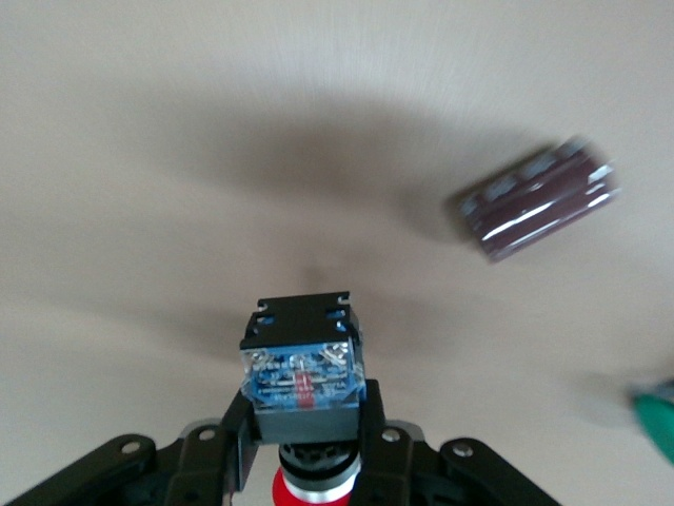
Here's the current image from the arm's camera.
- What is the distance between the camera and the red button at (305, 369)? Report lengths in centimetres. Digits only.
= 13.1
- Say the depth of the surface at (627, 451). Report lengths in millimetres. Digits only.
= 224
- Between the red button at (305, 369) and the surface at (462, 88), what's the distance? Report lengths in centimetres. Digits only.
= 12.3
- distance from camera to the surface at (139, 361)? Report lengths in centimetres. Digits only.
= 21.3
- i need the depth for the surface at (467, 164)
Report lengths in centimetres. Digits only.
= 17.2
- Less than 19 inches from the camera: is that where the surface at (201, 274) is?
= Yes
